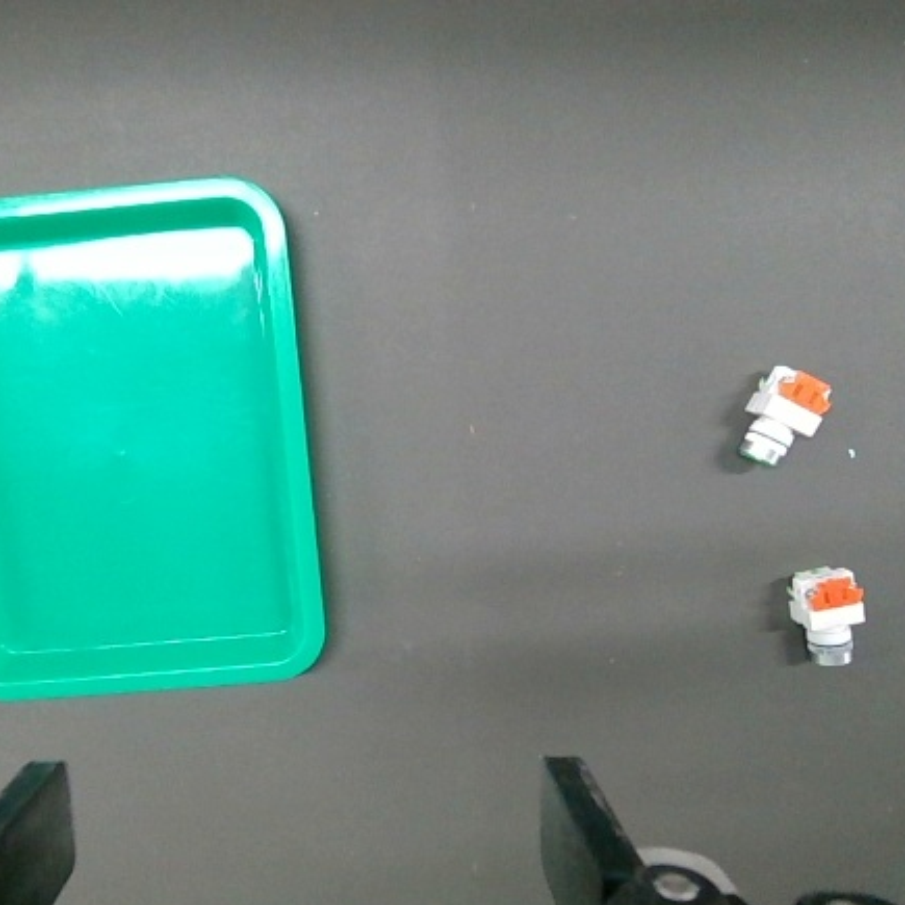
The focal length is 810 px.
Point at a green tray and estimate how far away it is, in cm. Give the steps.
Pixel: (92, 344)
Edge pixels: (75, 193), (123, 690)
Size in pixels = sqrt((123 - 75)^2 + (690 - 193)^2) = 499 px
True size ≈ 33.3 cm
Depth = focal length * true size / size in pixels = 810 * 33.3 / 499 = 54.1 cm
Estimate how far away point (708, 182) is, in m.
0.522
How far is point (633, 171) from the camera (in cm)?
52.1
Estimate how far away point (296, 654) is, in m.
0.555
